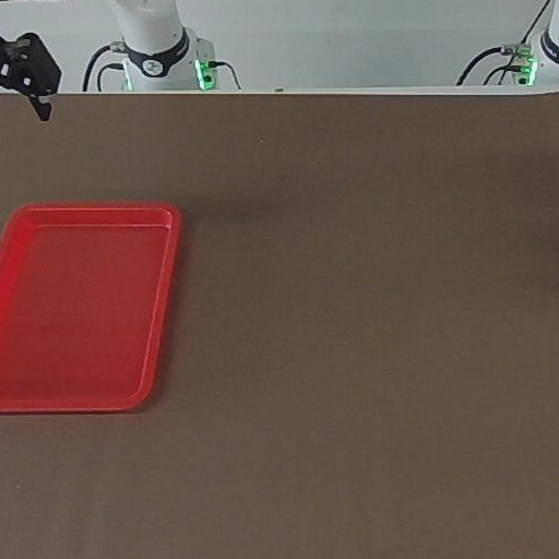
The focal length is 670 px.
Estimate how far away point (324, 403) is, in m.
0.902
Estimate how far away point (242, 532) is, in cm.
80.7
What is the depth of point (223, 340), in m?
0.951
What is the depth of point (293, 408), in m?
0.897
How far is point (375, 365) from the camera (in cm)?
93.4
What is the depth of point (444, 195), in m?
1.112
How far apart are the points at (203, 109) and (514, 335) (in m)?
0.679
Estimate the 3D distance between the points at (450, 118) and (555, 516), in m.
0.683
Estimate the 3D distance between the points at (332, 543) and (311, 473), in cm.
8.6
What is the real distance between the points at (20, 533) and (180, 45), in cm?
86.9
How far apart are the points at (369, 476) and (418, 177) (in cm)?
50.0
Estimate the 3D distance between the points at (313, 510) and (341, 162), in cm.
56.2
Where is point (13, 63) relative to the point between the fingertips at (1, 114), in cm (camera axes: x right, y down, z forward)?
5.2, -3.6, -7.5
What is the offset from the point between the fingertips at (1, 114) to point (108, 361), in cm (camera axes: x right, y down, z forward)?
2.9, 30.7, 21.6
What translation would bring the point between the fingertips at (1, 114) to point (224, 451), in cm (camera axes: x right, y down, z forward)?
20.3, 40.9, 15.1
